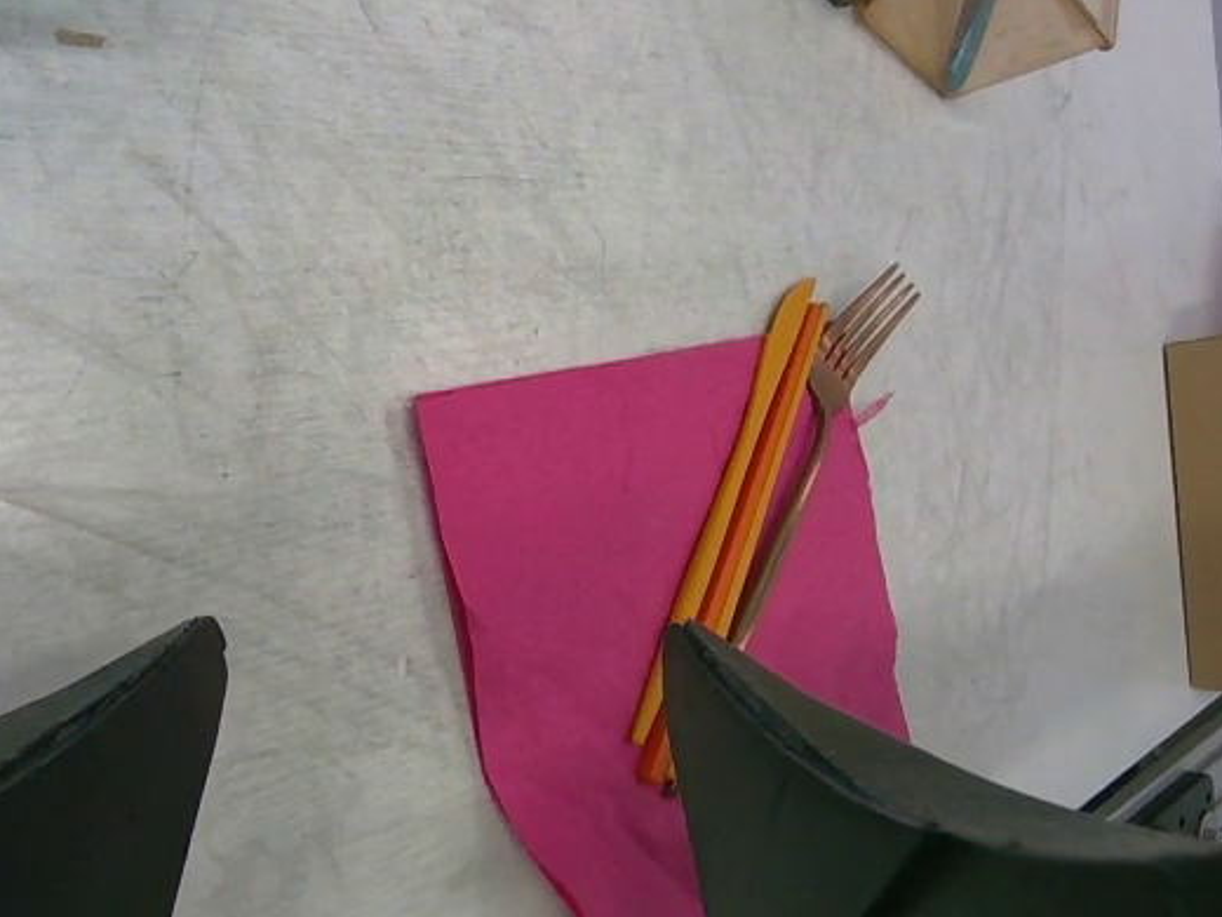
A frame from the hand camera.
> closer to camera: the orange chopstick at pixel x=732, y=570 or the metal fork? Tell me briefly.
I'd say the orange chopstick.
